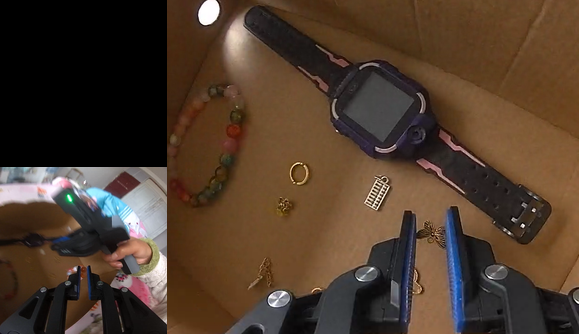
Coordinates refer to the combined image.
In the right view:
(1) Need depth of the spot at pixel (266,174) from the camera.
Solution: Approx. 166 mm.
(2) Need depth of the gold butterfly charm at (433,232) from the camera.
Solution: Approx. 141 mm.
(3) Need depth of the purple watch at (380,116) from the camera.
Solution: Approx. 135 mm.
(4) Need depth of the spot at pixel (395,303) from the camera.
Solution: Approx. 73 mm.
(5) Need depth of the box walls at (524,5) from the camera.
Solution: Approx. 61 mm.
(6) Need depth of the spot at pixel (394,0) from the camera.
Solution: Approx. 95 mm.
